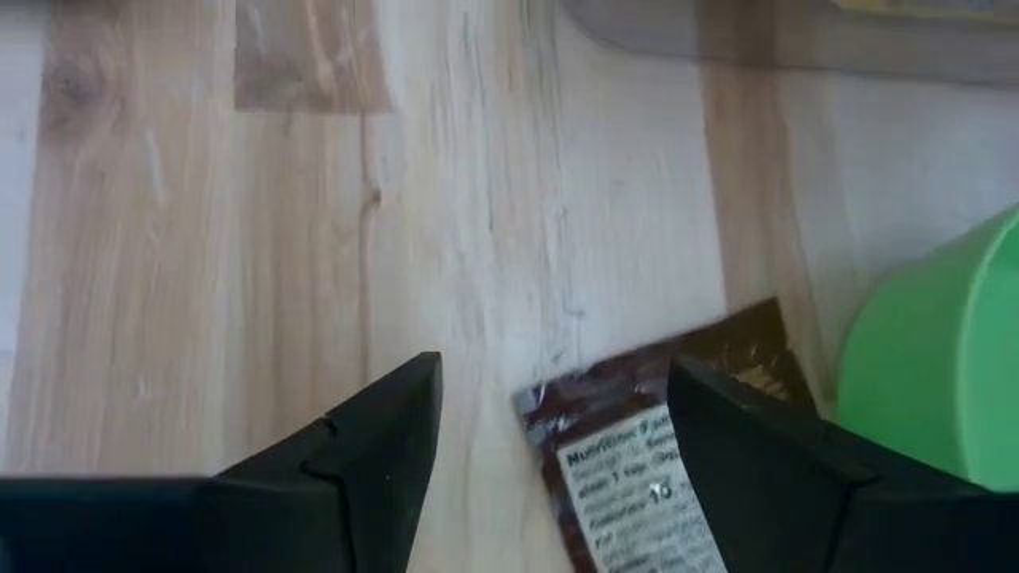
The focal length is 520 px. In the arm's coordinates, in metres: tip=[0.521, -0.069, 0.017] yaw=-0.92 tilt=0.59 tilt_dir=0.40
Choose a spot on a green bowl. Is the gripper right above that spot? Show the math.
Green bowl: at (929, 379)
Where the gripper would land: (535, 380)
Gap right in the picture: about 0.078 m
Gap up in the picture: about 0.000 m
Picture right, in the arm's axes = (cos(yaw), sin(yaw)) = (cos(-0.92), sin(-0.92)) = (0.606, -0.796)
Picture up, in the arm's axes = (-sin(yaw), cos(yaw)) = (0.796, 0.606)
Move = gap right * picture right + gap up * picture up = 0.078 * (0.606, -0.796) + 0.000 * (0.796, 0.606) = (0.047, -0.062) m
New position = tip + move = (0.521, -0.069) + (0.047, -0.062) = (0.568, -0.131) m
Length of the move = sqrt(0.047^2 + (-0.062)^2) = 0.078 m
Lined up (within 0.02 m)? 0.078 >= 0.02, so no
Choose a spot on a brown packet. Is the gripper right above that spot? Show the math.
Brown packet: at (593, 413)
Where the gripper would land: (535, 380)
Gap right in the picture: about 0.015 m
Gap up in the picture: about -0.008 m
Picture right, in the arm's axes = (cos(yaw), sin(yaw)) = (cos(-0.92), sin(-0.92)) = (0.606, -0.796)
Picture up, in the arm's axes = (-sin(yaw), cos(yaw)) = (0.796, 0.606)
Move = gap right * picture right + gap up * picture up = 0.015 * (0.606, -0.796) + (-0.008) * (0.796, 0.606) = (0.003, -0.017) m
New position = tip + move = (0.521, -0.069) + (0.003, -0.017) = (0.524, -0.086) m
Length of the move = sqrt(0.003^2 + (-0.017)^2) = 0.017 m
Lined up (within 0.02 m)? 0.017 < 0.02, so yes
